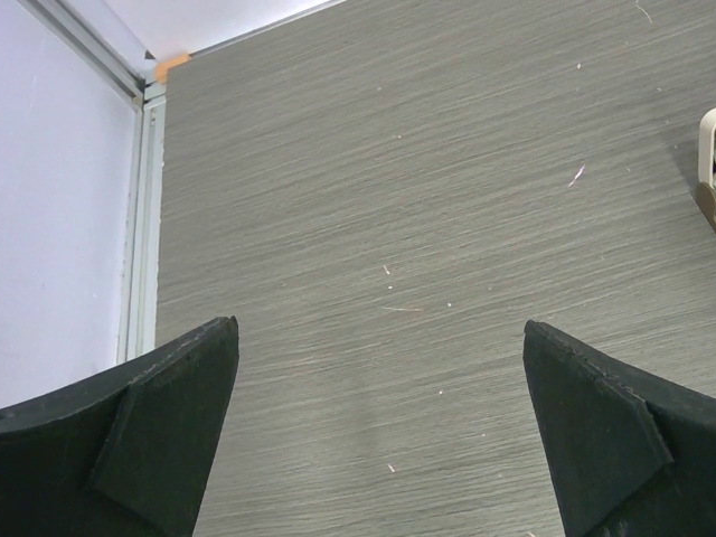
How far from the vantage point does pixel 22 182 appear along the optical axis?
50.8cm

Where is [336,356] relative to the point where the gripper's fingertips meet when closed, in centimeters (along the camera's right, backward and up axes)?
(-2.5, -27.1, -5.7)

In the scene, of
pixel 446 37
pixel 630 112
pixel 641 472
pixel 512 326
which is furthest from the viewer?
pixel 446 37

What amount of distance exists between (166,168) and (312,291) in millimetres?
263

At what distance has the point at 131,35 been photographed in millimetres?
650

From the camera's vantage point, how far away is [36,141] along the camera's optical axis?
536 millimetres

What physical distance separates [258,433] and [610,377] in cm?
37.1

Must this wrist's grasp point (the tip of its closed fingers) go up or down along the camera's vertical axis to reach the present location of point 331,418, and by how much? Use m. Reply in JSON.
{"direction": "down", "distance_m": 0.105}

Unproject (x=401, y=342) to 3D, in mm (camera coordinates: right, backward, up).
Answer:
(37, -405, -63)

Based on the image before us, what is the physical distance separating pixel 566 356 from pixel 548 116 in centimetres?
38.6

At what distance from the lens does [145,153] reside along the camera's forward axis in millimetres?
634

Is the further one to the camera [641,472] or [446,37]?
[446,37]

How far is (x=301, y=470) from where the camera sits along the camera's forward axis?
1.286ft

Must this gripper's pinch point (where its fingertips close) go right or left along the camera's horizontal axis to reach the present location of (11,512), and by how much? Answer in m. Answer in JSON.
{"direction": "left", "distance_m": 0.051}

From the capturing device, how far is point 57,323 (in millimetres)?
507

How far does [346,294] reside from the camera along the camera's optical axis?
43.9 cm

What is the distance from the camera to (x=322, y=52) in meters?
0.567

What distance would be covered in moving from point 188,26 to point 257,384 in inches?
18.89

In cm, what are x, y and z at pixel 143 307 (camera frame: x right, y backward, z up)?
(-22.5, -52.3, -4.1)

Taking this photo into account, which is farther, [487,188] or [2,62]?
[2,62]

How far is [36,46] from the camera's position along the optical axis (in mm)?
567

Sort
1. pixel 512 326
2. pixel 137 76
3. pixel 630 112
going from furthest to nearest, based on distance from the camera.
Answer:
pixel 137 76, pixel 630 112, pixel 512 326

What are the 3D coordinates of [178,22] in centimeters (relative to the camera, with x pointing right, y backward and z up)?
(-22.9, -63.3, 31.5)

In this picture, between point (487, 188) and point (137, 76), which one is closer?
point (487, 188)

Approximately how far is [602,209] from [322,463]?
310 mm

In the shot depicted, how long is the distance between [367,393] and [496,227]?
0.179 metres

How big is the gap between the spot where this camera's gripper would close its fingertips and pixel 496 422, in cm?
24.9
